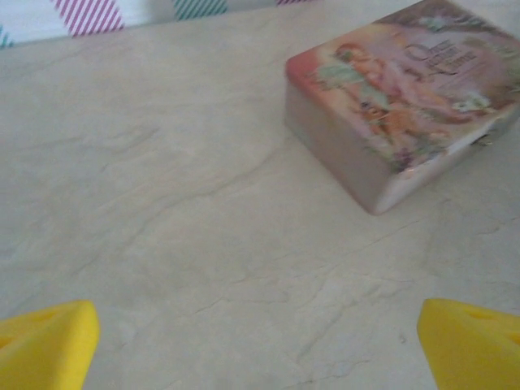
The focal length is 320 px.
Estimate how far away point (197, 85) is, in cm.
44.8
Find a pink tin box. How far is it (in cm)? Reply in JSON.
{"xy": [391, 101], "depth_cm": 30.8}
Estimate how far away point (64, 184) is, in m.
0.370
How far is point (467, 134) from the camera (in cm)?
28.5
